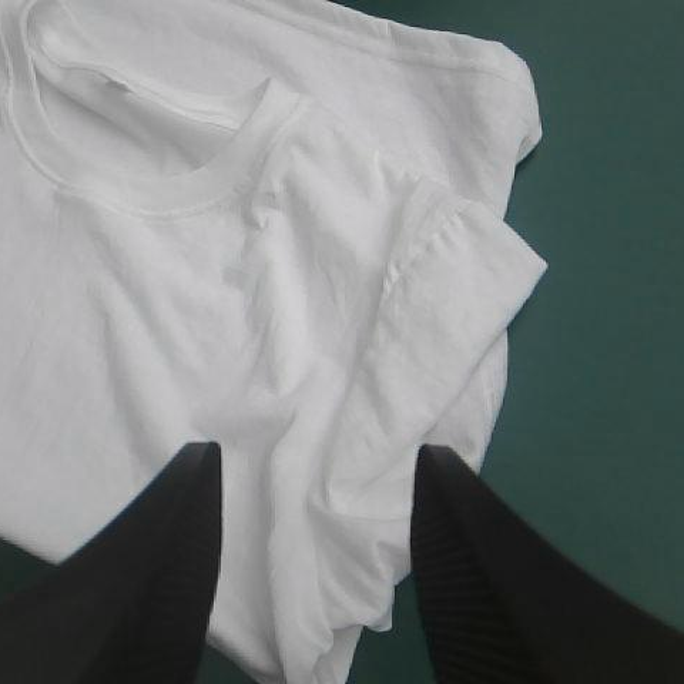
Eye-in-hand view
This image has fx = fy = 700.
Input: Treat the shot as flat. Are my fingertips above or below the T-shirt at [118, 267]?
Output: below
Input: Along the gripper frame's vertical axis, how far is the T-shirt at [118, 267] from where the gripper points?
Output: down: 3.5cm
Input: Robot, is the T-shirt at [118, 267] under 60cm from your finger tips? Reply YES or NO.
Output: YES
